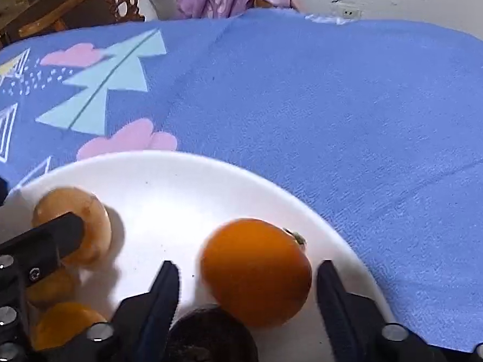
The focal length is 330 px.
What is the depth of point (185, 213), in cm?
16.9
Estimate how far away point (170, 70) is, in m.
0.269
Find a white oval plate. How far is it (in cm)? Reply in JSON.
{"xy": [164, 202], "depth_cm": 17.1}
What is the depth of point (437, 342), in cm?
13.5
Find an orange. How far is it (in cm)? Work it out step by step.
Pixel: (254, 268)
Endpoints: (216, 300), (298, 243)
Apparent span = √((298 − 216)² + (300 − 243)²) = 100 px
True span ≈ 3.7 cm
Distance from the camera = focal length × true span ÷ apparent span = 330 × 3.7 ÷ 100 = 12.2 cm
